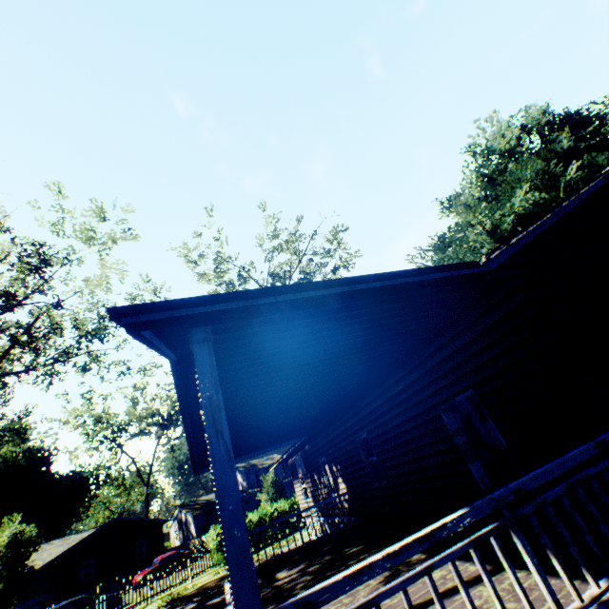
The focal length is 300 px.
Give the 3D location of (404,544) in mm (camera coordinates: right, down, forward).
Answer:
(863, 2067, 2619)

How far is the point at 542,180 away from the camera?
24766 mm

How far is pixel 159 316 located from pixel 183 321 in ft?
0.70

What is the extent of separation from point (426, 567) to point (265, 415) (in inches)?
214

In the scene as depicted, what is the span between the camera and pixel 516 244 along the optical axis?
4.69m

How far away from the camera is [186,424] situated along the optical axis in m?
9.65

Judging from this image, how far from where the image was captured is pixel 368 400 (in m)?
9.81

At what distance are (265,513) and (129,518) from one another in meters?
21.9

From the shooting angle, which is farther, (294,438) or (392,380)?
(294,438)

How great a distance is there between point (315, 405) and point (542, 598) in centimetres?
583

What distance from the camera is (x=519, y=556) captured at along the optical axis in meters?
4.26

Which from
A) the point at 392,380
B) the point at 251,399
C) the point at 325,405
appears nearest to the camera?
the point at 251,399

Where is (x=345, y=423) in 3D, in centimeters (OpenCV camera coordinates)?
(158, 457, 1164)

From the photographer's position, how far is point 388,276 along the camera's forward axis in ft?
11.8

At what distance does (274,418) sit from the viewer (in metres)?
8.21

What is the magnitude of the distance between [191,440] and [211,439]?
28.4 feet

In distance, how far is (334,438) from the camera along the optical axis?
42.2ft

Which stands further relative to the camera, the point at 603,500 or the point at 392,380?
the point at 392,380

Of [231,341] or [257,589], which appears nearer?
[257,589]

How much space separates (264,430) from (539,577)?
7.37 metres

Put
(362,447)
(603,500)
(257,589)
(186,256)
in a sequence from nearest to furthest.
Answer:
(257,589)
(603,500)
(362,447)
(186,256)

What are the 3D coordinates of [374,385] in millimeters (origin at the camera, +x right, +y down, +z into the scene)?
(2056, 2392, 8953)

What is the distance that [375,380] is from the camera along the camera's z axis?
8344 millimetres
